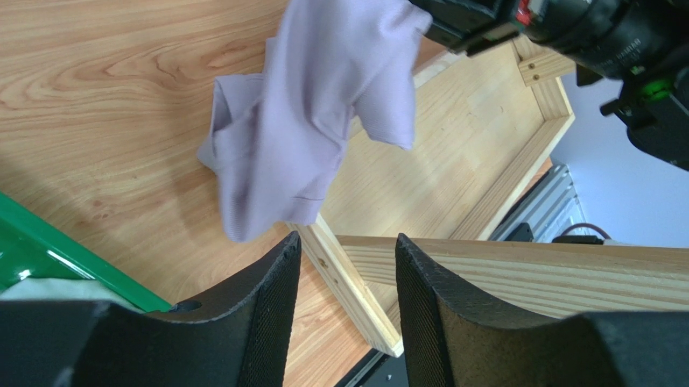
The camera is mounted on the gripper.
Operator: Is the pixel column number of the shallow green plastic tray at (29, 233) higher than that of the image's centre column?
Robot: no
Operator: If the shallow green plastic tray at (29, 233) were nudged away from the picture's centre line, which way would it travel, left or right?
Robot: left
